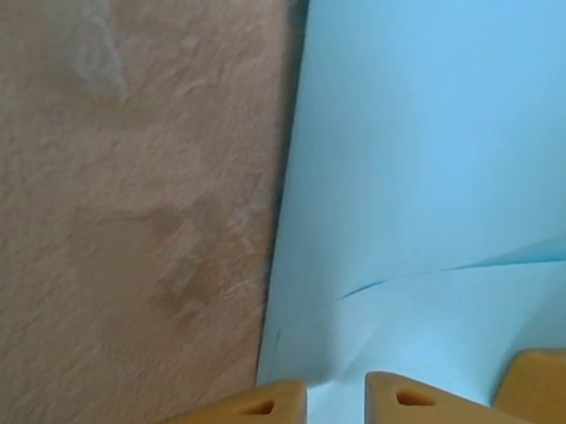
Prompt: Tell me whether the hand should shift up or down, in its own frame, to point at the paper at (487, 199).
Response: Up

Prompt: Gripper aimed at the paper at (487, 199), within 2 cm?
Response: No

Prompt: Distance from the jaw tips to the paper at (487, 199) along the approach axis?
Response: 3.0 cm

